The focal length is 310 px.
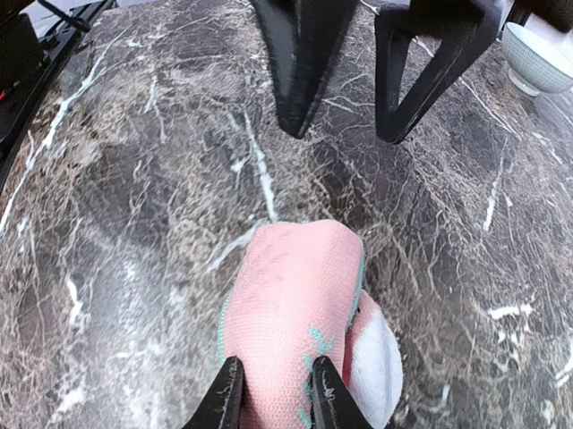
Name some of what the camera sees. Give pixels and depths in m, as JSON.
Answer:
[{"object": "pink sock", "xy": [296, 304], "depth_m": 0.088}]

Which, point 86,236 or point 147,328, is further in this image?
point 86,236

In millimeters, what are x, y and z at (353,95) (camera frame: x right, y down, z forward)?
(58, -92, 217)

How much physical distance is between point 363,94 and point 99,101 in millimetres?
207

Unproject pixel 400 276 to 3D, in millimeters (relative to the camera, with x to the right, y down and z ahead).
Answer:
(62, 31, 145)

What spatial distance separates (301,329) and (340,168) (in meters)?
0.12

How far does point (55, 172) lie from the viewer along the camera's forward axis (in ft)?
0.54

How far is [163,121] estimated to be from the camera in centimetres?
19.1

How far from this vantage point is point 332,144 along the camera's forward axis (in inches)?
7.38

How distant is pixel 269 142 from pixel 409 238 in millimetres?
100

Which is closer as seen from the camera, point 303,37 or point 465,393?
point 303,37

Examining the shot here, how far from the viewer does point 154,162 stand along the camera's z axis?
0.17m

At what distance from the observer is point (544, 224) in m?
0.17

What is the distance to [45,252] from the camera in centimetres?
13.7

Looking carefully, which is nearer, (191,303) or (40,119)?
(191,303)

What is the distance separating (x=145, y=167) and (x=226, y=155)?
50 mm

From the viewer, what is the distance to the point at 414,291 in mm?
141

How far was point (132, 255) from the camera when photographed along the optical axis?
5.59 inches
